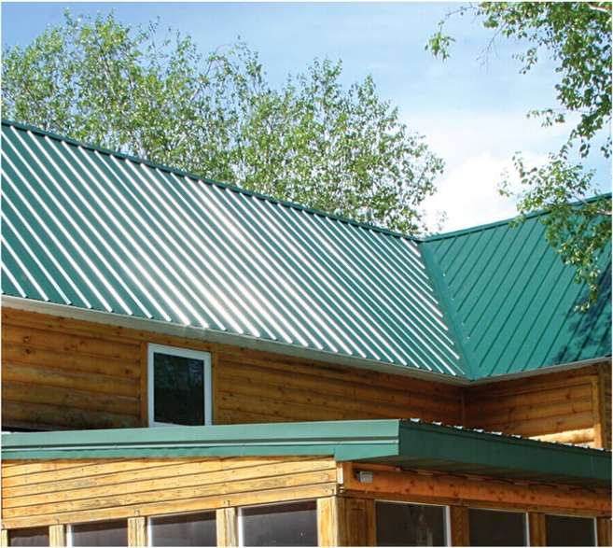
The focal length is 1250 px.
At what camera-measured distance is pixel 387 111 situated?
43.6 metres

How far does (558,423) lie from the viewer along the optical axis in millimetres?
20766

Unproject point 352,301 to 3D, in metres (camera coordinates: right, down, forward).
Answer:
(0.77, 0.45, 20.91)

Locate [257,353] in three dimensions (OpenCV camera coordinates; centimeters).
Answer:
(-74, 119, 1869)

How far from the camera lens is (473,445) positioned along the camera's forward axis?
1172 centimetres

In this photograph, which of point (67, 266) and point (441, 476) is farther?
point (67, 266)

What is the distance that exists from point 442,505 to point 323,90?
3288 centimetres

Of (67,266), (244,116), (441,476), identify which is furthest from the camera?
(244,116)

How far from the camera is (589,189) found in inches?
771

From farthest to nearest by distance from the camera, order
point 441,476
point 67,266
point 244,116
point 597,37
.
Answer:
point 244,116 > point 597,37 > point 67,266 > point 441,476

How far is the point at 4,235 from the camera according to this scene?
16.2 meters

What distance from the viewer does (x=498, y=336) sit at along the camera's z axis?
2186cm

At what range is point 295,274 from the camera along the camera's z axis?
811 inches

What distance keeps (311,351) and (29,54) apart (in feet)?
91.3

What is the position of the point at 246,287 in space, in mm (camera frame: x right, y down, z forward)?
(-914, 200, 19109)

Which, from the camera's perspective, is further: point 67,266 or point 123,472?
point 67,266

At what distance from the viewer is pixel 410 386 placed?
828 inches

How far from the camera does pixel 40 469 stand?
13.4 metres

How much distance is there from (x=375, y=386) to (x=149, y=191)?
15.9 feet

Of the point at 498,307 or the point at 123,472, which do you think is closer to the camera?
the point at 123,472

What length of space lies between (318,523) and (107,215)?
8.30m

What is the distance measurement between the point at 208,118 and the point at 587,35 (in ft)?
81.7

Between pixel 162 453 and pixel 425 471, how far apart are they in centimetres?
260
